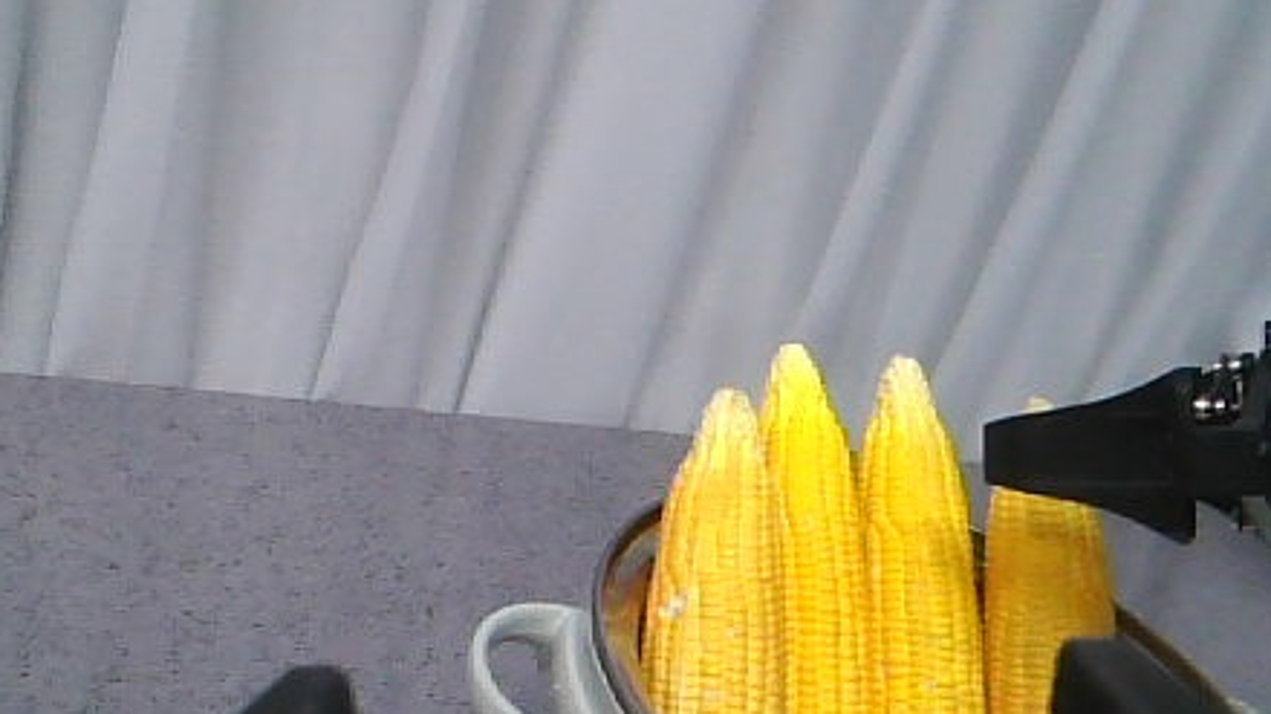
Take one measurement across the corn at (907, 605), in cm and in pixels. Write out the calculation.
Physical size ≈ 3.8 cm
Endpoints: (870, 608), (974, 602)
Size in pixels = sqrt((974 - 870)^2 + (608 - 602)^2) = 104 px
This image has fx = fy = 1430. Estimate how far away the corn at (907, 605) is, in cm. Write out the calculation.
Distance from the camera = focal length * physical size / size in pixels = 1430 * 3.8 / 104 = 52.2 cm
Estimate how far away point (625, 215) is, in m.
0.795
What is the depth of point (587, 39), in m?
0.747
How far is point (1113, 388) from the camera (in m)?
1.007
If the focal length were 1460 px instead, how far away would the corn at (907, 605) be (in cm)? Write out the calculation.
Distance from the camera = focal length * physical size / size in pixels = 1460 * 3.8 / 104 = 53.3 cm
